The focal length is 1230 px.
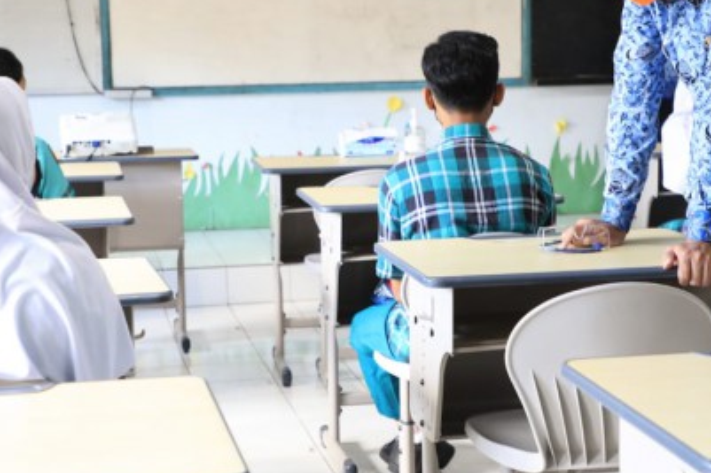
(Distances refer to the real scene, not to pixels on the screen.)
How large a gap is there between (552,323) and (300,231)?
9.40 feet

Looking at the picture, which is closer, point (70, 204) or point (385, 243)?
point (385, 243)

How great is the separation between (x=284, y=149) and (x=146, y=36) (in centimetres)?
102

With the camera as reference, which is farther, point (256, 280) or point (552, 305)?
point (256, 280)

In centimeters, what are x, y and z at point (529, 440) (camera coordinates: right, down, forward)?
(34, 40, 243)

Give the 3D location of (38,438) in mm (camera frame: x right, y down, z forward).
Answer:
(-393, 250, 1533)

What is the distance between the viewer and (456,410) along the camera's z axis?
2.80 m

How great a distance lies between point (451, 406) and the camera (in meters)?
2.82

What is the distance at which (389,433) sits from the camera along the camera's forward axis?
4.03 m

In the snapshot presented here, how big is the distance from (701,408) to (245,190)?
574 cm

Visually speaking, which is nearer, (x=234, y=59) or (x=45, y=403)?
(x=45, y=403)

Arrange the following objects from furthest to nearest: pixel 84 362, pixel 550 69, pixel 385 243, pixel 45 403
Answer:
pixel 550 69, pixel 385 243, pixel 84 362, pixel 45 403

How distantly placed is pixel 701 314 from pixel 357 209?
1.68 metres

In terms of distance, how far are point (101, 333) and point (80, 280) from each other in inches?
4.4

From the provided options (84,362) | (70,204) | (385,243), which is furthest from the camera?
(70,204)

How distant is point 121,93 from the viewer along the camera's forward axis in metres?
6.84

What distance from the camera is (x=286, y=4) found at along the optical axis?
6.98m

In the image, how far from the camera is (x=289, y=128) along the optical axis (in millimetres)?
7133

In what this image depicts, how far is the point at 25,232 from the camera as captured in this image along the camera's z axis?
2115 millimetres

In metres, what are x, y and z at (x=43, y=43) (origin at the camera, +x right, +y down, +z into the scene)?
(-1.70, -1.05, 6.69)

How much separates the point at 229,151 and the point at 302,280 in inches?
44.9

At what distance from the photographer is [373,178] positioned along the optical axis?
4375mm

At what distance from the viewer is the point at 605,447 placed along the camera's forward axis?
7.69ft
